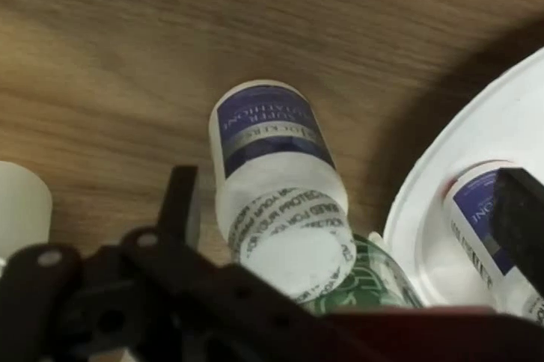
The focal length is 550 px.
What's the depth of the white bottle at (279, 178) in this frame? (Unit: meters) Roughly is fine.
The camera is separated from the white bottle at (279, 178) by 0.18 meters.
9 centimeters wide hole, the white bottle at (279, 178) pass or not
yes
